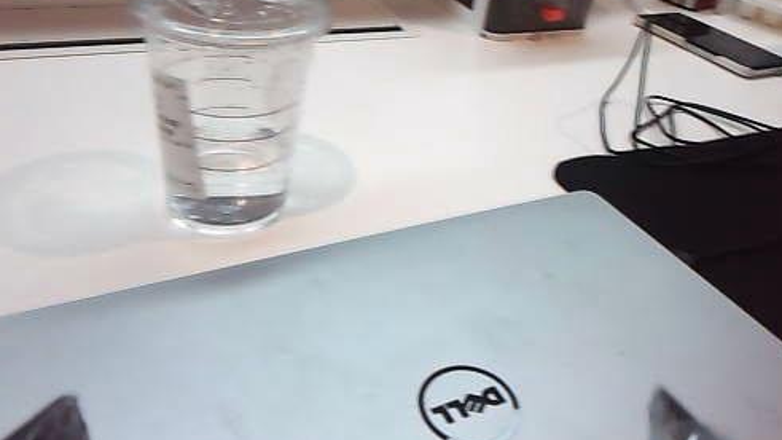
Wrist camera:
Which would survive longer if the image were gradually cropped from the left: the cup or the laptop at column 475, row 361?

the laptop

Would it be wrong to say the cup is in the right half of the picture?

yes

